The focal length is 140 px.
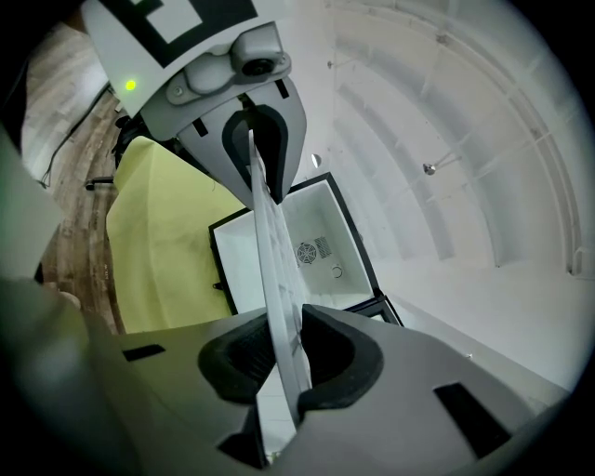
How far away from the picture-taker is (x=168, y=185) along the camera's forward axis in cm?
35.9

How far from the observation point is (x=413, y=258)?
112.91 inches

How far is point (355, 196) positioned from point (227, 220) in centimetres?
348.2

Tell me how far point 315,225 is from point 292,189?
23.4 centimetres

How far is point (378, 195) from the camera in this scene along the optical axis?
10.456 feet

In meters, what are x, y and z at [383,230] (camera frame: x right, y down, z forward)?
(2.134, -0.120, 3.112)

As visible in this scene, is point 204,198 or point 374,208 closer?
point 204,198

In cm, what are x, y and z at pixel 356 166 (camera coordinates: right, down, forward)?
(156.1, -175.9, 326.2)

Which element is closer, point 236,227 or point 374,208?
point 236,227

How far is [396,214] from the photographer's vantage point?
3.053m

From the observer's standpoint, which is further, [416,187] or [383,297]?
[416,187]

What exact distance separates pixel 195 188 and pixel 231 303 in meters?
0.469

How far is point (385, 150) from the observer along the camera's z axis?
2.625m

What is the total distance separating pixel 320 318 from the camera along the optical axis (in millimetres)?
82

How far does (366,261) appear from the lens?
1.237 ft

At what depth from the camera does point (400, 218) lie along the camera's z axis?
9.894ft

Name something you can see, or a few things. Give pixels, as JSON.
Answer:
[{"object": "shelf", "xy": [273, 265]}]

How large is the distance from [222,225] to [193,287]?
8.84 inches
